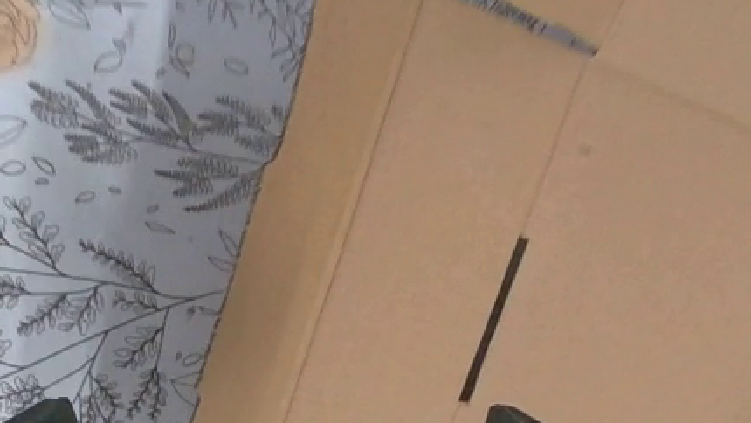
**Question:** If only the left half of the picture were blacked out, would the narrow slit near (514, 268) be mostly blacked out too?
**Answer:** no

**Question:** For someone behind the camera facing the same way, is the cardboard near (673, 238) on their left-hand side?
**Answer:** no

